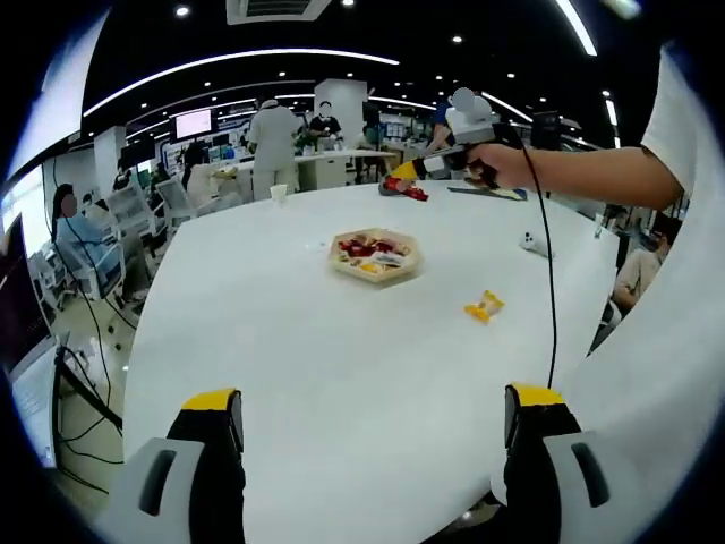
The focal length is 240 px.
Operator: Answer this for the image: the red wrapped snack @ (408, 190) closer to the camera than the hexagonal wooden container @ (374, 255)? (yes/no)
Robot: Yes.
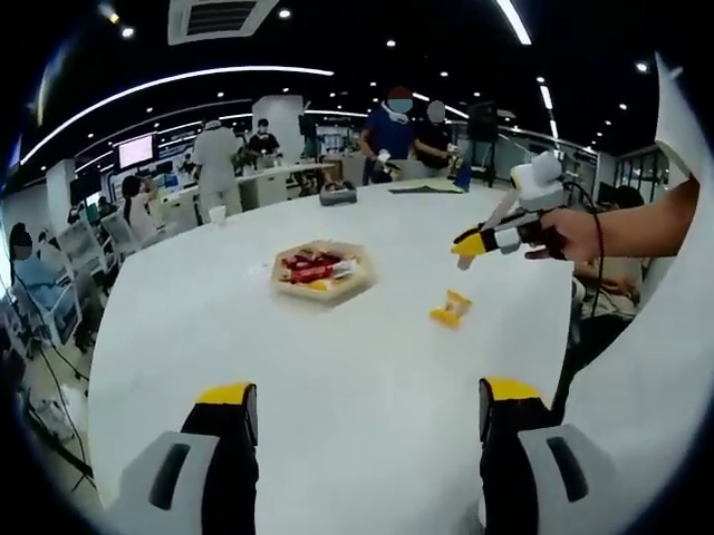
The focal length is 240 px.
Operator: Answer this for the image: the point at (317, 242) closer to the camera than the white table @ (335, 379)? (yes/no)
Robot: No.
